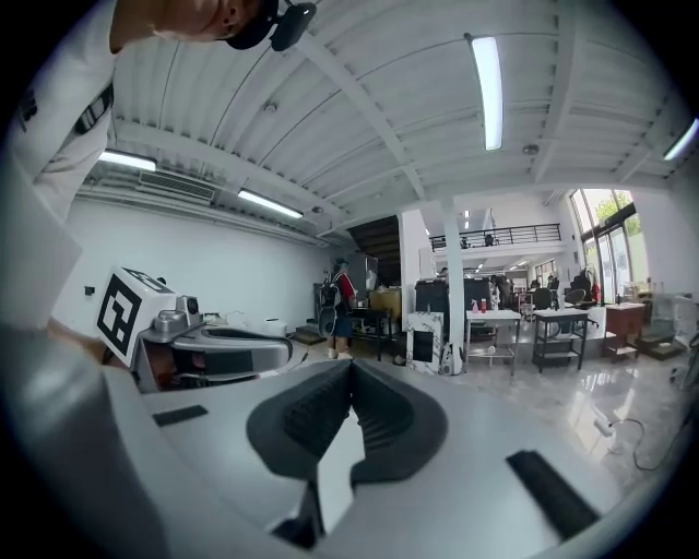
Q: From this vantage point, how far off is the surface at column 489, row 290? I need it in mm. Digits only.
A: 2214
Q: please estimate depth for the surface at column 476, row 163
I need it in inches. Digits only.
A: 70.2
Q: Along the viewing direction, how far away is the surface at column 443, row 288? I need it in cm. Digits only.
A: 271.9
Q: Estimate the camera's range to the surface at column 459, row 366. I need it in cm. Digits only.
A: 190.0
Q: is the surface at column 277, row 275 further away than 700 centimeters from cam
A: No
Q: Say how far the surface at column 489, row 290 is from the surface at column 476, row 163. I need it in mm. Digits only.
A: 1995
